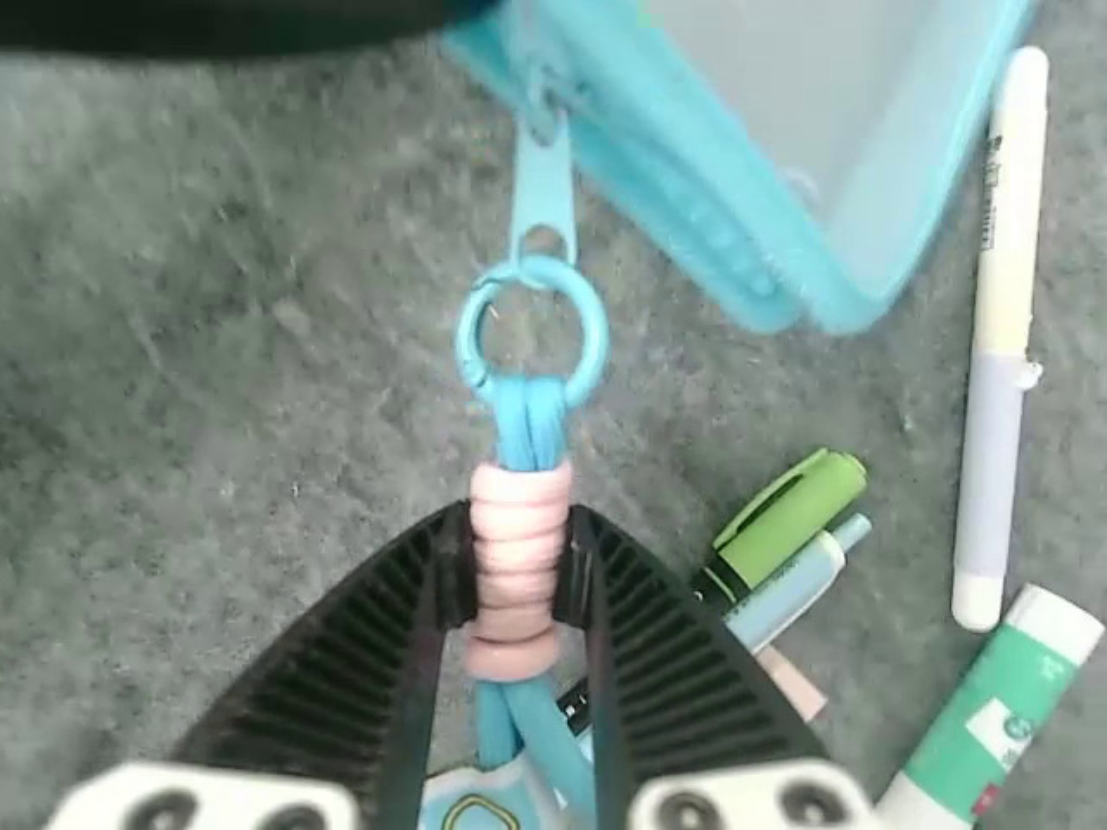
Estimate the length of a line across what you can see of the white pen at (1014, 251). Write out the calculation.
Real size ≈ 14.4 cm
Opposite edges: (983, 629), (1032, 47)
Apparent size = √((1032 - 983)² + (629 - 47)²) = 584 px
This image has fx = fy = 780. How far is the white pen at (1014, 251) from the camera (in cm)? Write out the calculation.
Depth = focal length · real size / apparent size = 780 · 14.4 / 584 = 19.2 cm
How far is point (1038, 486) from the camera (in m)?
0.203
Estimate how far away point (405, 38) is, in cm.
17.0
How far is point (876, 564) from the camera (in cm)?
20.1
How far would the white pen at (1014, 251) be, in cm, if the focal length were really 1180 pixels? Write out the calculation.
Depth = focal length · real size / apparent size = 1180 · 14.4 / 584 = 29.1 cm
